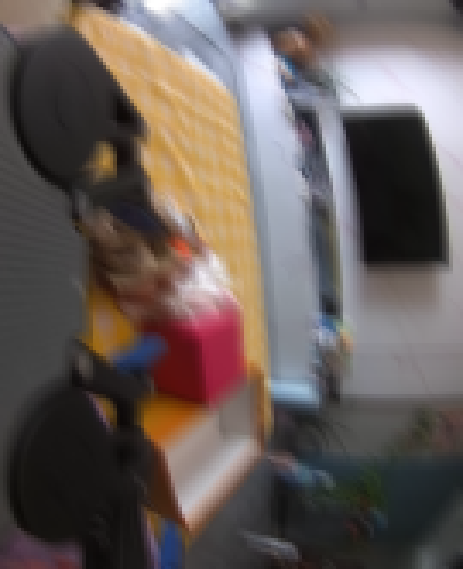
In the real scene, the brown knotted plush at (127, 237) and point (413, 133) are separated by 2.08 m, point to point.
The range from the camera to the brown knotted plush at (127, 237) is 0.30 m.
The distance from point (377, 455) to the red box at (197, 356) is 2.70 m.
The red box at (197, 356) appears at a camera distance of 0.34 m.
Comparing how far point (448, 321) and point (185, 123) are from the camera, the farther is point (448, 321).
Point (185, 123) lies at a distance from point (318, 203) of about 1.67 m.
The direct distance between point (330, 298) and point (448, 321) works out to 1.04 m.
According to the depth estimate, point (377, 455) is 1.90 m from the camera.
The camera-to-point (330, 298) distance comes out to 2.00 m.
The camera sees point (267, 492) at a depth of 1.97 m.
